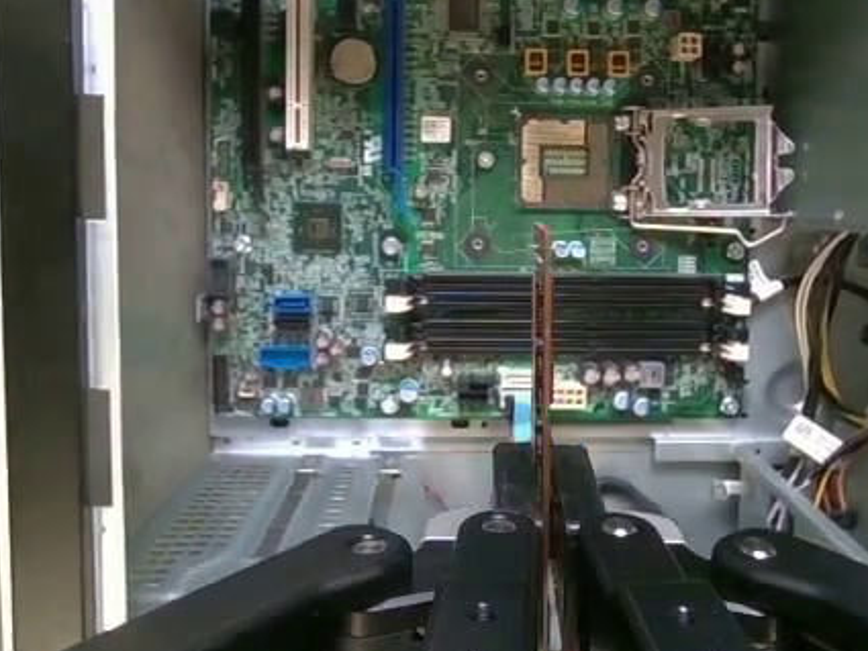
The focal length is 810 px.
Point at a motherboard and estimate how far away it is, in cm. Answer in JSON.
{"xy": [448, 72], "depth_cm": 35.9}
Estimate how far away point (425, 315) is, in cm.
36.1
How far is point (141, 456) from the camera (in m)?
0.293
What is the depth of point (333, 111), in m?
0.359
